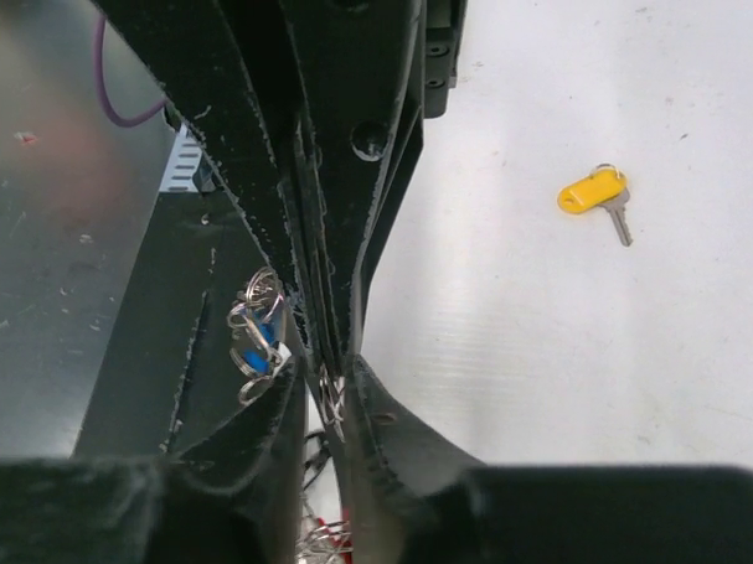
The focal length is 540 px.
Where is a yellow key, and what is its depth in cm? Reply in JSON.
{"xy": [604, 185], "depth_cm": 36.9}
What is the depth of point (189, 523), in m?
0.040
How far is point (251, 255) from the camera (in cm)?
40.4
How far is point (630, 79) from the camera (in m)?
0.417
